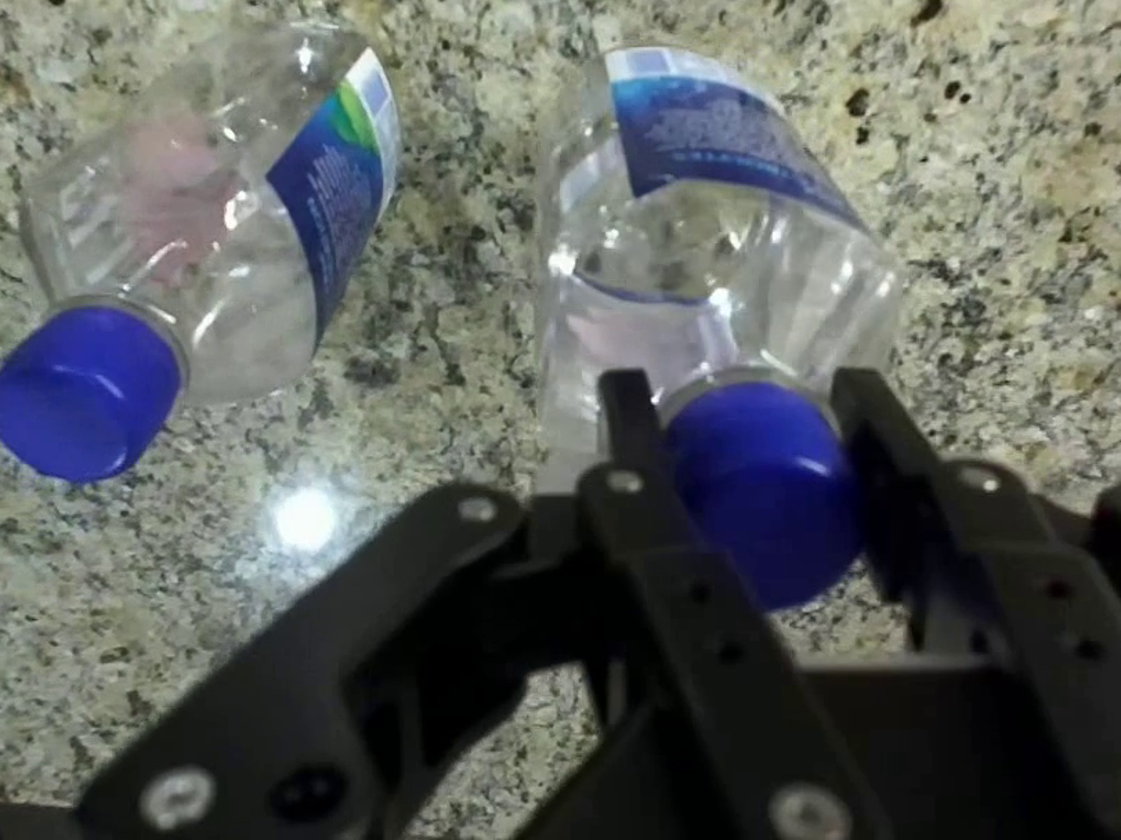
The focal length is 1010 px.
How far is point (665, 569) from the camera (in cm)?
10.1
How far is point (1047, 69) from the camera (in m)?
0.329
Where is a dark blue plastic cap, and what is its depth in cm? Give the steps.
Pixel: (83, 386)
Edge pixels: (28, 463), (142, 319)
Apparent size = √((142 - 28)² + (463 - 319)²) = 184 px
Real size ≈ 3.4 cm
Depth = focal length · real size / apparent size = 1010 · 3.4 / 184 = 18.7 cm
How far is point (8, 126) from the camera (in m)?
0.350
